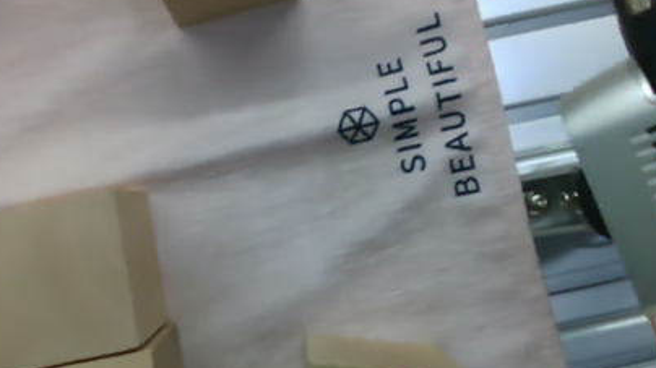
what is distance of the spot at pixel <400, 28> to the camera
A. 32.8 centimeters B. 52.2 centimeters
A
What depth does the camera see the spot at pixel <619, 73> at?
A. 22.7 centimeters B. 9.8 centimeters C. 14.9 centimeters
C
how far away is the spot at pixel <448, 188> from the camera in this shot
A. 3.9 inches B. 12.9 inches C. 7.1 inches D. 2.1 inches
B
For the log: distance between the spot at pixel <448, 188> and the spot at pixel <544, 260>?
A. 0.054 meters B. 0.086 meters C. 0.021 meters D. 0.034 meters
A
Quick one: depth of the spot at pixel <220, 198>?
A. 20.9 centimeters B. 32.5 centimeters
B
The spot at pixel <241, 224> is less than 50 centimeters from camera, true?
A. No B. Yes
B
